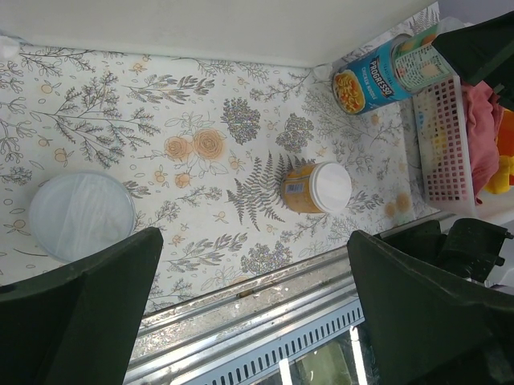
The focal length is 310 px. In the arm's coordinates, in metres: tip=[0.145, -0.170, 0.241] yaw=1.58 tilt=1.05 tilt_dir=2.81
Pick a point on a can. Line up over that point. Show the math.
Can: at (366, 84)
Where the gripper would land: (149, 227)
Offset right in the picture: about 0.280 m
Offset up in the picture: about 0.204 m
Picture right, in the arm's axes = (cos(yaw), sin(yaw)) = (cos(1.58), sin(1.58)) = (-0.009, 1.000)
Picture up, in the arm's axes = (-sin(yaw), cos(yaw)) = (-1.000, -0.009)
Move = offset right * picture right + offset up * picture up = 0.280 * (-0.009, 1.000) + 0.204 * (-1.000, -0.009) = (-0.207, 0.278) m
Target = tip + move = (0.145, -0.170) + (-0.207, 0.278) = (-0.062, 0.108) m
Length of the move = sqrt((-0.207)^2 + 0.278^2) = 0.347 m
Lined up before the move (within 0.02 m)? 0.347 >= 0.02, so no
